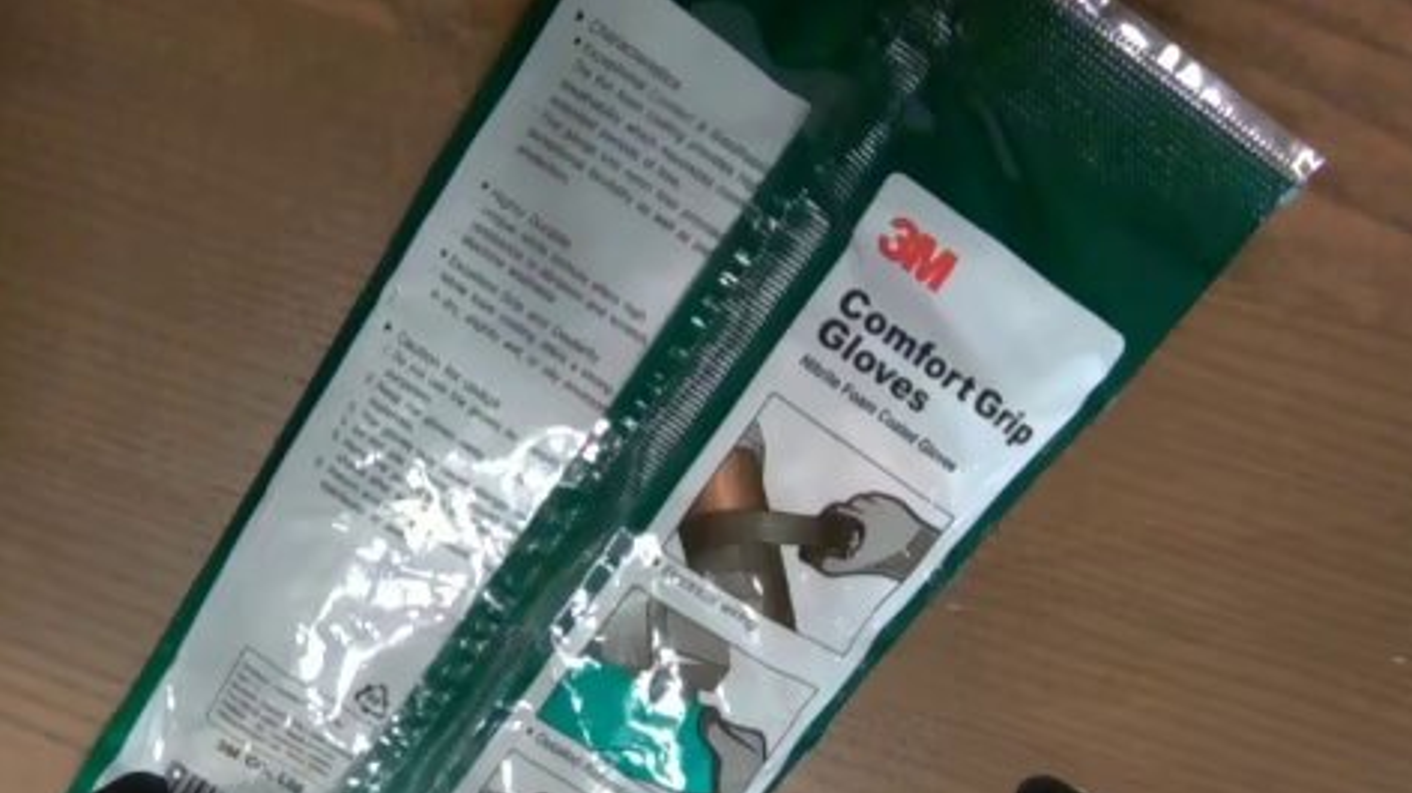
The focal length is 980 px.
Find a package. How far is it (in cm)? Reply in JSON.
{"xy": [848, 190], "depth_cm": 17.9}
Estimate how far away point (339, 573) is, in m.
0.206
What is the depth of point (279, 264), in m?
0.200
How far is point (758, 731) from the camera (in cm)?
20.8
